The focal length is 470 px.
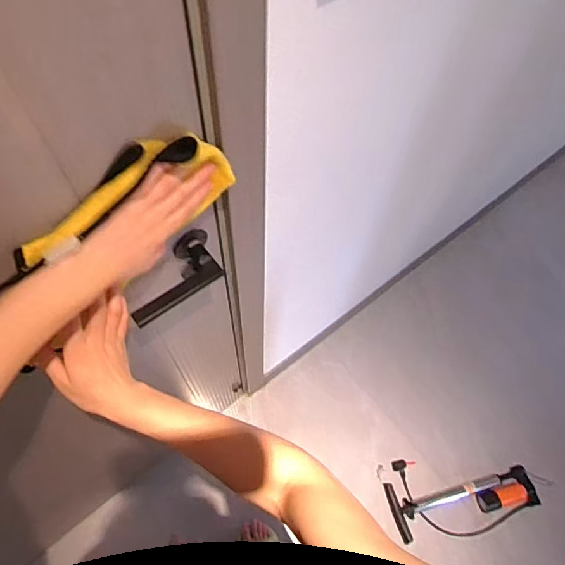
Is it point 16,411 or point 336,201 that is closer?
point 16,411

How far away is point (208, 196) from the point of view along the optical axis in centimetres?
53.9

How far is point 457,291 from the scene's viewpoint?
5.685ft

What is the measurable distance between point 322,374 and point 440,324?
1.541 ft

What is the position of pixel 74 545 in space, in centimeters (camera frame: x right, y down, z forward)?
(-59.4, 75.0, 135.3)

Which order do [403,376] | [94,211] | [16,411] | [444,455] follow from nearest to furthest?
[94,211], [16,411], [444,455], [403,376]

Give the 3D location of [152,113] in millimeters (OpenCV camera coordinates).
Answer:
(-119, -154, 433)

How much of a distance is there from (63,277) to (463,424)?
4.591 feet

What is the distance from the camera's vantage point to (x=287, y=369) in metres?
1.618

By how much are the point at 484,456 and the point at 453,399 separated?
18.8cm

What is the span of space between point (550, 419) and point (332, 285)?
31.27 inches

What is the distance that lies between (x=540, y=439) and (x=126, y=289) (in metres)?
1.385

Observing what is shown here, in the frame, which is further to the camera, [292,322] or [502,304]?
[502,304]

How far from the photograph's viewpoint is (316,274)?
62.01 inches

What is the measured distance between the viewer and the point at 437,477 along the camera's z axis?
1.434 meters

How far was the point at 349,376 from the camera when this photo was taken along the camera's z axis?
63.03 inches

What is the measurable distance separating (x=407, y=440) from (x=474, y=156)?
114.5 cm

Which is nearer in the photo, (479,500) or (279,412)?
(479,500)

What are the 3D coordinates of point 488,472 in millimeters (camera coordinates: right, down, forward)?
(618, 569, 1420)

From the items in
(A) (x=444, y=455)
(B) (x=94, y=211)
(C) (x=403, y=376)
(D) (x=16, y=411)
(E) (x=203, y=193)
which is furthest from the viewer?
(C) (x=403, y=376)

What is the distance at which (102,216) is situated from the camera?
44.0 cm

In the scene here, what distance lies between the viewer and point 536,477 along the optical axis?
54.60 inches

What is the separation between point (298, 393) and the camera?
5.207 ft
